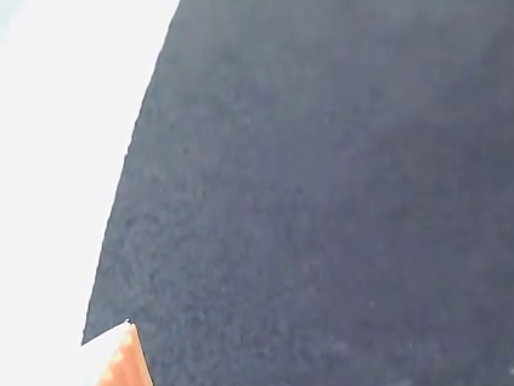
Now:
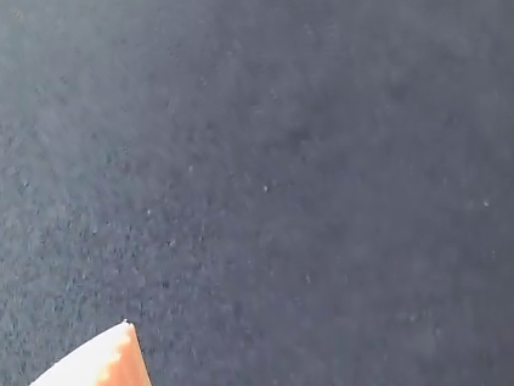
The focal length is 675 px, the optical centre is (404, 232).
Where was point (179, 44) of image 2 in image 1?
[464, 74]
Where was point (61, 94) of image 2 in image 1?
[373, 91]
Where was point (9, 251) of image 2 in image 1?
[334, 183]
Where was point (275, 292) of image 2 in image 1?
out of view
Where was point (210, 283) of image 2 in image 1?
[499, 215]
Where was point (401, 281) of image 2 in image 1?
out of view
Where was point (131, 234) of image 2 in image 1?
[440, 182]
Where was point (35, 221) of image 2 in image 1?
[359, 167]
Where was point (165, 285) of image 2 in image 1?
[467, 214]
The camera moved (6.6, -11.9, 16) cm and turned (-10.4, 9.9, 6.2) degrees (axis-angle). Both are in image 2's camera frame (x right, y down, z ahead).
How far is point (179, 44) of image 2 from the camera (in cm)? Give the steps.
Match in image 1: (464, 74)
Lens distortion: too large to triangulate
Depth by eye ≈ 34.7 cm
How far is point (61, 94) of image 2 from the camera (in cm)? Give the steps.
Match in image 1: (373, 91)
Lens distortion: too large to triangulate
Depth by eye ≈ 33.2 cm
